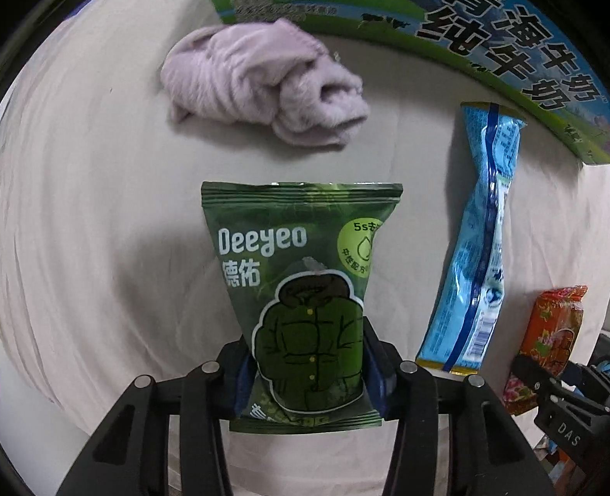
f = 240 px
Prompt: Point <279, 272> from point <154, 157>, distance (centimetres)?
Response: 10.8 centimetres

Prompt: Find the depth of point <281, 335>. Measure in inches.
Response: 2.8 inches

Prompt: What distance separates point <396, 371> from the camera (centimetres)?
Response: 6.7 centimetres

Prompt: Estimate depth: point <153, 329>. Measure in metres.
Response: 0.120 metres

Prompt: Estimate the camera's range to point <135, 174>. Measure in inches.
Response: 4.4 inches

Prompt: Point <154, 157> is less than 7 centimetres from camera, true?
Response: no

